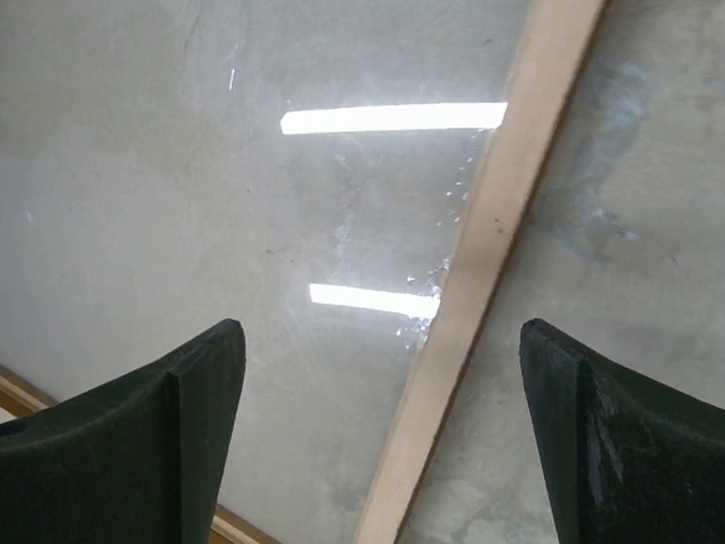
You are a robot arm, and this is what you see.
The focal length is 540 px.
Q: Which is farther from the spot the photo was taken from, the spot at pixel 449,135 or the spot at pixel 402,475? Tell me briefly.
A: Farther: the spot at pixel 402,475
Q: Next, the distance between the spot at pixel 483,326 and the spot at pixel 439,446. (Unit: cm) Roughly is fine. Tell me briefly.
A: Somewhere around 6 centimetres.
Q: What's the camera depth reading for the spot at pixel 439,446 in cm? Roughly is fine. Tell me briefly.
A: Close to 22 centimetres.
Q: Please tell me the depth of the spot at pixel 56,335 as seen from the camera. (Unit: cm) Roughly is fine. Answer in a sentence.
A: The spot at pixel 56,335 sits about 31 centimetres away.
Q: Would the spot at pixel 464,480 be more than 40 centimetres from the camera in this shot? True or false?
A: False.
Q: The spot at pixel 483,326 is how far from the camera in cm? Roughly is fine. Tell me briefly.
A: Roughly 19 centimetres from the viewpoint.
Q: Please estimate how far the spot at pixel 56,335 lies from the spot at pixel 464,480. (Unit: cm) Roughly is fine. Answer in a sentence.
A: It comes to 24 centimetres.
